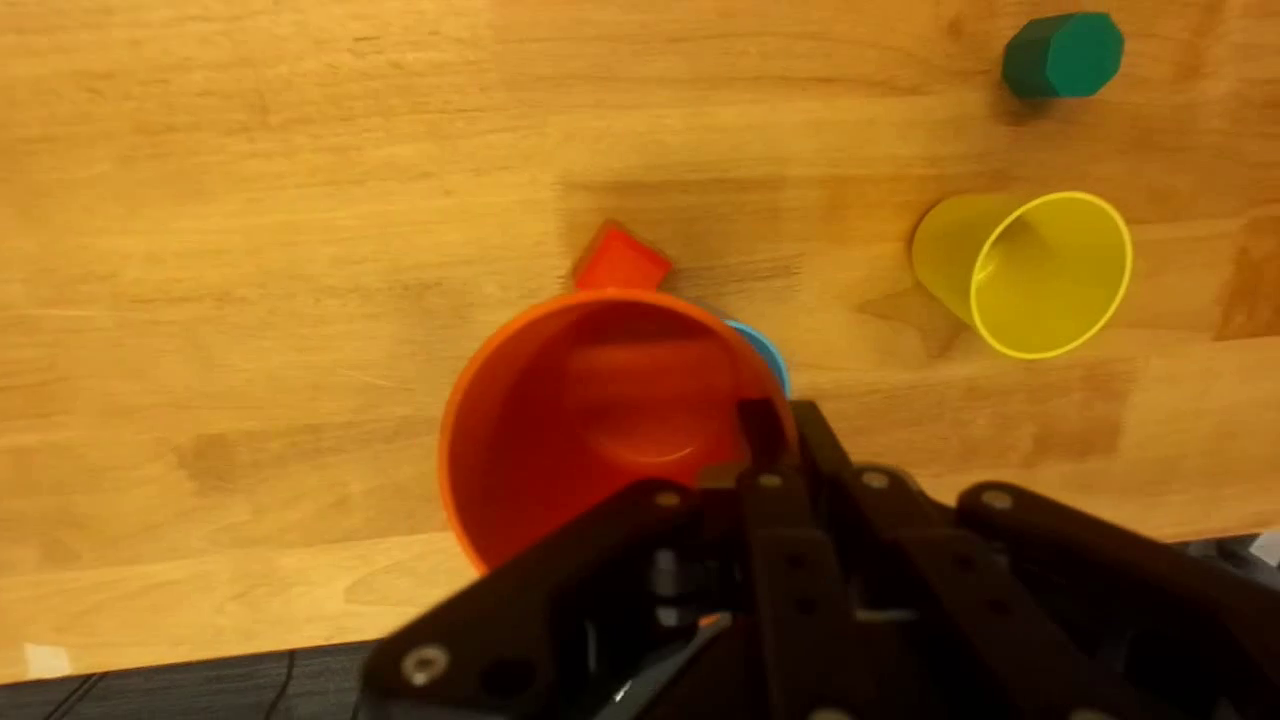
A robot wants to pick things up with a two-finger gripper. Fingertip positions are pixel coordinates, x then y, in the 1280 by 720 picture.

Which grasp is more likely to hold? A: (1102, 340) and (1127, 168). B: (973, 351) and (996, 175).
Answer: B

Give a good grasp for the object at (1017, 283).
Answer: [[973, 347], [1060, 175]]

